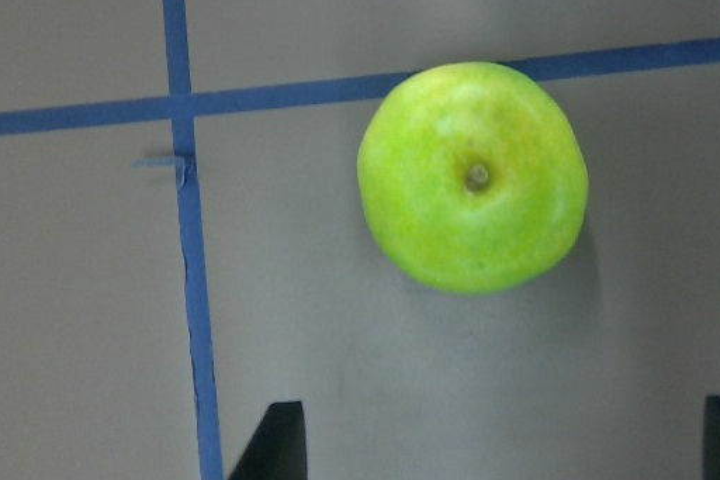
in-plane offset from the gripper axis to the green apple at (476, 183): left 0.4 centimeters, then up 5.0 centimeters
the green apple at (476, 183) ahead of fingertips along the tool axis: 5.7 centimeters
